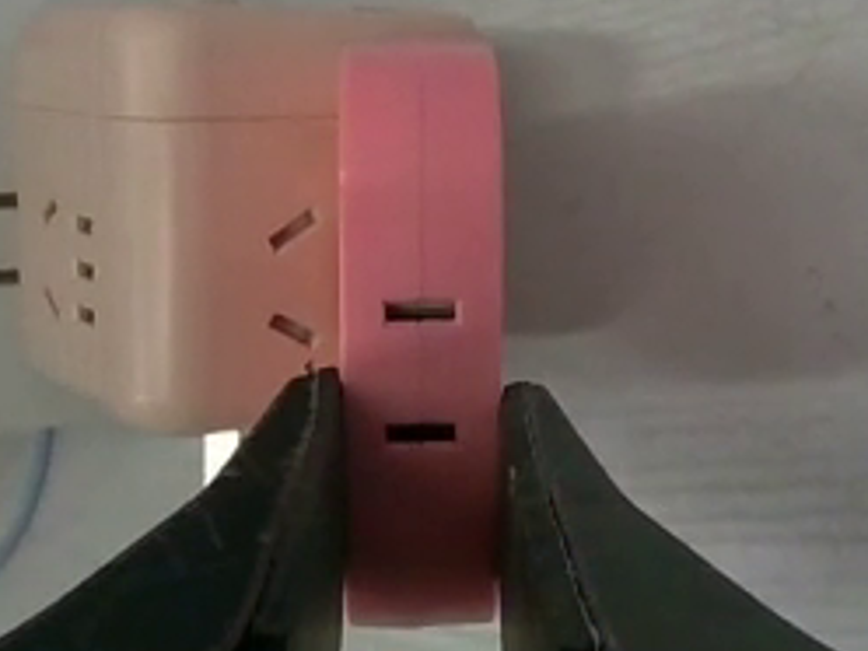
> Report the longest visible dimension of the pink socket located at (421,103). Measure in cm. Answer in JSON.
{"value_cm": 6.2}
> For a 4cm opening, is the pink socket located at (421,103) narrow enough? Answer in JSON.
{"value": true}
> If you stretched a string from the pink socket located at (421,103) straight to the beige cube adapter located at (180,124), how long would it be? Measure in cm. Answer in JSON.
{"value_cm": 4.2}
